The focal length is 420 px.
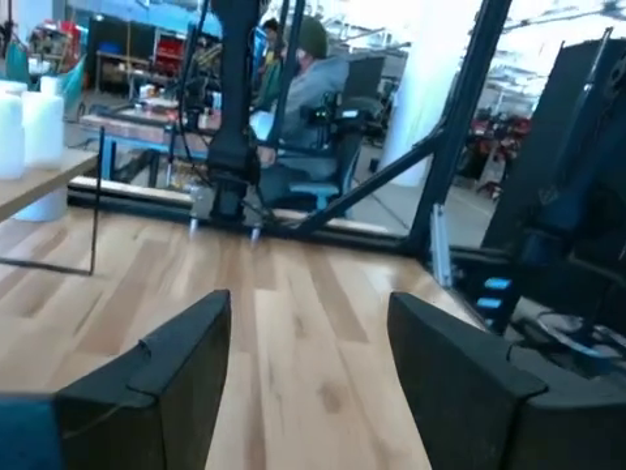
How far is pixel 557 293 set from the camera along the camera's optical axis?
2.65 meters

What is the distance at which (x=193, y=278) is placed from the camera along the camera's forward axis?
1.783 ft

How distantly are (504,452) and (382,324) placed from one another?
0.49 metres

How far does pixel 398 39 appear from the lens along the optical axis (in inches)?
153.43

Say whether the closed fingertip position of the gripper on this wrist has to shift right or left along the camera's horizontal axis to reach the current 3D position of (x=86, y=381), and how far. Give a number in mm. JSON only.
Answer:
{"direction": "left", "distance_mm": 34}

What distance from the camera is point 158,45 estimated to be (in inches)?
124.93

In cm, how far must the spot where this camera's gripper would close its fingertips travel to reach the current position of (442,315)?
3.2

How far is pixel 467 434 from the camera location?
0.243 ft

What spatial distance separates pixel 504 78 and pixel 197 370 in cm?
497.0

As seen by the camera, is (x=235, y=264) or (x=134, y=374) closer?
(x=134, y=374)

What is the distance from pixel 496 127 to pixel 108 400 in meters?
5.11

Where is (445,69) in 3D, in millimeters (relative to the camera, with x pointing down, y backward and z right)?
(-1501, -3949, 1196)

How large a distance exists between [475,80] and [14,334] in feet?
2.41

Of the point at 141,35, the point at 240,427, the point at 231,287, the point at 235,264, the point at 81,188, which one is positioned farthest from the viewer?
the point at 141,35

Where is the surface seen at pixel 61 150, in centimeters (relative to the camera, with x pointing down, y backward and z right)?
(-7.8, -37.2, -23.2)

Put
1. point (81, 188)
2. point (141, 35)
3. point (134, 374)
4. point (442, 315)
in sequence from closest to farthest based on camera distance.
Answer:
point (134, 374)
point (442, 315)
point (81, 188)
point (141, 35)

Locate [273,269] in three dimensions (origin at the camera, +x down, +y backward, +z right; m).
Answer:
(0.052, -0.629, -0.060)

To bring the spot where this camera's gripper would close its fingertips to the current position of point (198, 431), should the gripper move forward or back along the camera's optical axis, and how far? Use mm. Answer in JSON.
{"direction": "back", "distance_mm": 35}

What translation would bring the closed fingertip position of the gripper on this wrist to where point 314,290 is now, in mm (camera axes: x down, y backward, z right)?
(58, -484, 0)

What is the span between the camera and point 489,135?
15.416ft

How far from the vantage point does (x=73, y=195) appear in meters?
0.68

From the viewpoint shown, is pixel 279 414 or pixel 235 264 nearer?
pixel 279 414

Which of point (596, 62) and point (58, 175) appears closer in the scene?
point (58, 175)

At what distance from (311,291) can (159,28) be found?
3.25m

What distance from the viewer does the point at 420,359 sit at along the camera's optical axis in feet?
0.29

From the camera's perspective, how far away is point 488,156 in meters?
4.78

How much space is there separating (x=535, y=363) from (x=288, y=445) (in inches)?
11.68
